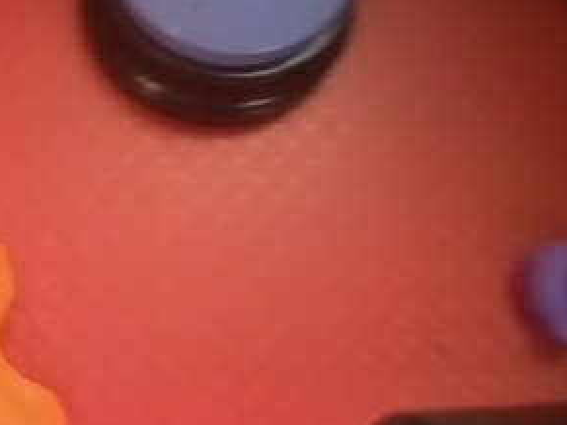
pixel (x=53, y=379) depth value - 18.0 centimeters
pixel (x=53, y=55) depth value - 20.4 centimeters
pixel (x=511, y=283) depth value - 22.7 centimeters
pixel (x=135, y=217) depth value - 19.9 centimeters
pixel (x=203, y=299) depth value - 19.9 centimeters
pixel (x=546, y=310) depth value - 21.9 centimeters
